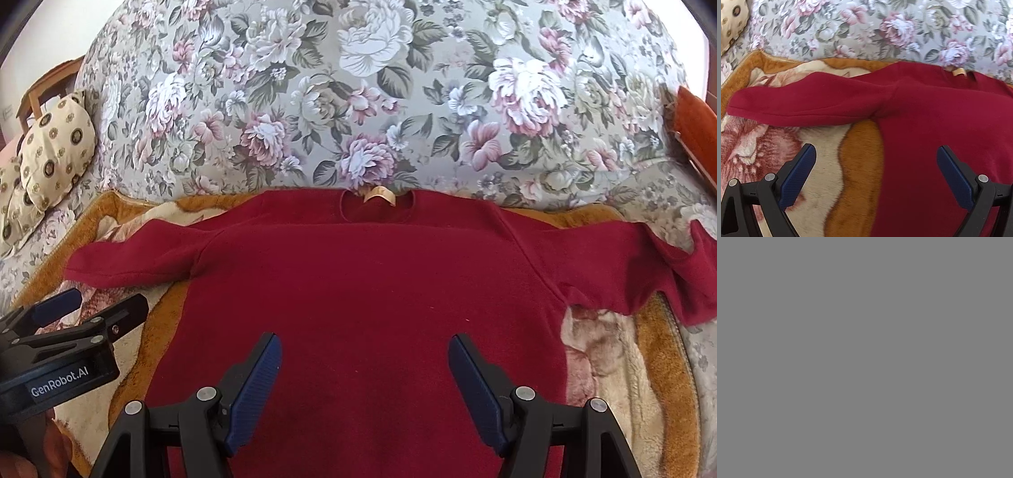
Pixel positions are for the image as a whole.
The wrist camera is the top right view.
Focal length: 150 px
distance between the dark red long-sleeved sweater at x=939, y=122 and the spot at pixel x=902, y=23:
24 cm.
foreground pick, the spot at pixel x=902, y=23 vs the dark red long-sleeved sweater at x=939, y=122:
The dark red long-sleeved sweater at x=939, y=122.
camera proximity the spot at pixel x=912, y=22 vs the spot at pixel x=910, y=102:
The spot at pixel x=910, y=102.
the spot at pixel x=956, y=207 distance from lens:
14 cm.
dist the spot at pixel x=910, y=102 to the spot at pixel x=853, y=100:
9 cm.
d_depth(the spot at pixel x=853, y=100, the spot at pixel x=812, y=210):
7 cm.
lens-to-spot at pixel x=913, y=134 distance:
21 cm.
Distance (the spot at pixel x=812, y=210, the spot at pixel x=956, y=207):
19 cm.
